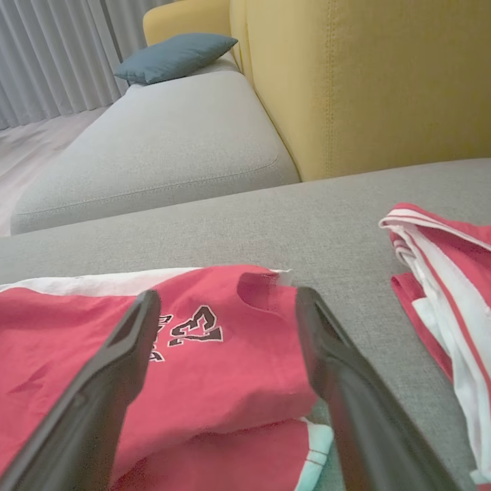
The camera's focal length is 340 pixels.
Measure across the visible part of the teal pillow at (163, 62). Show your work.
True size: about 53.1 cm
Edge pixels: (123, 78), (227, 37)
Size in the image = sqrt((227 - 123)^2 + (78 - 37)^2) = 112 px
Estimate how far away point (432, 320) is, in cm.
18.1
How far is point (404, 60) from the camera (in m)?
0.414
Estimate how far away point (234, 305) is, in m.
0.193
